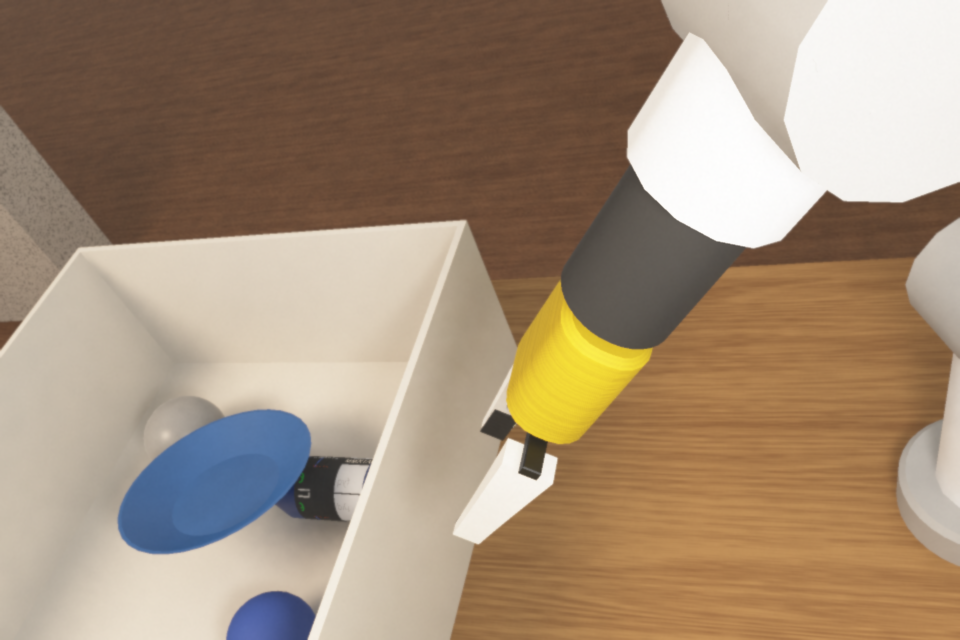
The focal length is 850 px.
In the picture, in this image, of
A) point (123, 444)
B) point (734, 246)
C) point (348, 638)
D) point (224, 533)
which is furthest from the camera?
point (123, 444)

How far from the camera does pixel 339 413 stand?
0.798m

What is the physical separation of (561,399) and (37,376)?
60.4 centimetres

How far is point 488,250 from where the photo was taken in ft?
7.323

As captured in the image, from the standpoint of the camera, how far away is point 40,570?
2.482ft

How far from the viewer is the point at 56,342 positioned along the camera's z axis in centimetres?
77.8

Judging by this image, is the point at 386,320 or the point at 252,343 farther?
the point at 252,343

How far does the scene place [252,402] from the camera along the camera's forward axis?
843 millimetres

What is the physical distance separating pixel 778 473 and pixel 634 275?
1.331 ft

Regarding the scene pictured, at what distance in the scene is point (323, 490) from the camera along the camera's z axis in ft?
2.229

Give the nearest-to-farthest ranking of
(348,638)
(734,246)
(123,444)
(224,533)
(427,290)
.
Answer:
(734,246), (348,638), (224,533), (427,290), (123,444)

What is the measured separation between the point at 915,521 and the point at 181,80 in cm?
355.1

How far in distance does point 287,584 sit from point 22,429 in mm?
277

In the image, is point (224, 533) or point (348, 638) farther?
point (224, 533)

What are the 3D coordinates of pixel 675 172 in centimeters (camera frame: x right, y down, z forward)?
(5.7, -4.3, 25.0)

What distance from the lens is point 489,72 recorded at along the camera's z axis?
2.857 meters

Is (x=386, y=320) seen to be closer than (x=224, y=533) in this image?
No

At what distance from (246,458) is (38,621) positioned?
0.232m

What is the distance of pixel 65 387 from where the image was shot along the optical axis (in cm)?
78.6

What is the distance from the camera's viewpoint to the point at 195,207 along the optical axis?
281.9 centimetres

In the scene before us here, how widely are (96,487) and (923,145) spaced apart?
0.799m

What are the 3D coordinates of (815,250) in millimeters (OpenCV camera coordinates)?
(750, -155, 1903)

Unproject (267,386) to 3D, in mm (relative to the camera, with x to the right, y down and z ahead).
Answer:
(-213, 67, 852)
